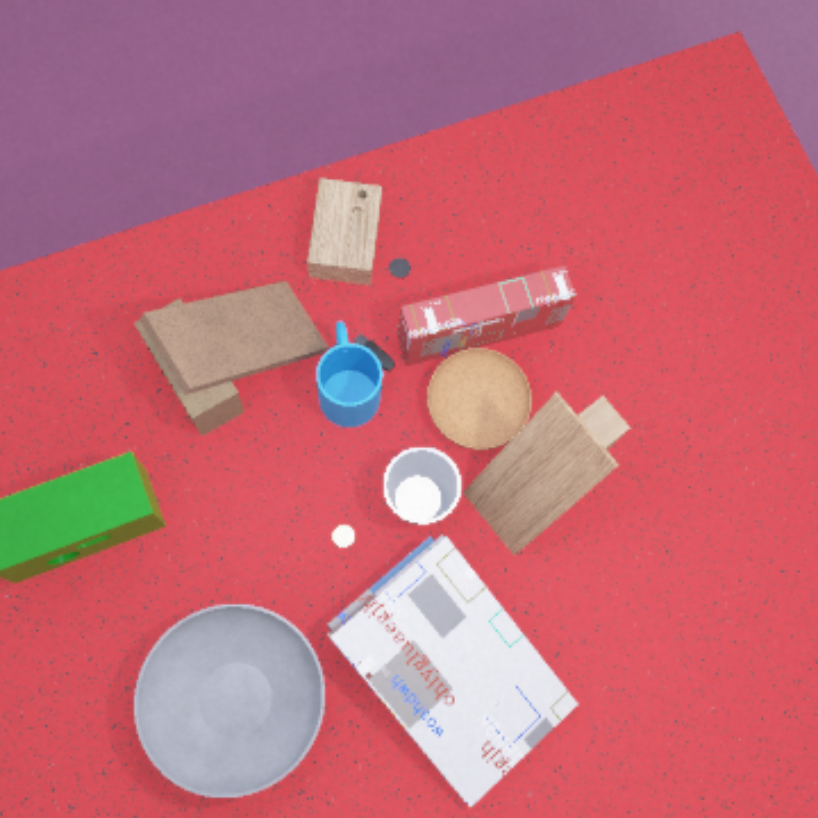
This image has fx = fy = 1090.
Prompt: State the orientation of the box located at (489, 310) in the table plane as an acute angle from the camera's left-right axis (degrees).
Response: 16

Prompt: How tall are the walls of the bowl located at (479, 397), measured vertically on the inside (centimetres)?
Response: 3.0

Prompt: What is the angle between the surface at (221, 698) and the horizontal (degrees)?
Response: 0

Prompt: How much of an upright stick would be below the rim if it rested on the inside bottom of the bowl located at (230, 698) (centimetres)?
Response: 5.0

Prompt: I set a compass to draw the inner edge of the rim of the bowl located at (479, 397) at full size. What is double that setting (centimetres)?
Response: 10.9

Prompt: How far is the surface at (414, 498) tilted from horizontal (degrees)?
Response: 0

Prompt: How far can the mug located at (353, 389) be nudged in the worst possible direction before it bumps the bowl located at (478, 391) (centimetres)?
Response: 5.0

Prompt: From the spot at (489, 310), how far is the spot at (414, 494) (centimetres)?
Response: 21.0

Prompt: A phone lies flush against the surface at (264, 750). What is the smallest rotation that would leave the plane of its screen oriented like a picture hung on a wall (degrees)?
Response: 56

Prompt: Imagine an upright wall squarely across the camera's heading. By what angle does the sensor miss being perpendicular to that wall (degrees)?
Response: 16

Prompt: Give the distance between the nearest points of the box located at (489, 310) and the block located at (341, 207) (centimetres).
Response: 6.7

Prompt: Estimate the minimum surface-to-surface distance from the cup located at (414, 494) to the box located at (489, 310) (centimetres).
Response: 11.0

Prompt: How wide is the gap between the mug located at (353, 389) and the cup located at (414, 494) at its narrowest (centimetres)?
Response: 6.1

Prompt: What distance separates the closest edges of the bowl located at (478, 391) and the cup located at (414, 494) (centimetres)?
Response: 3.4

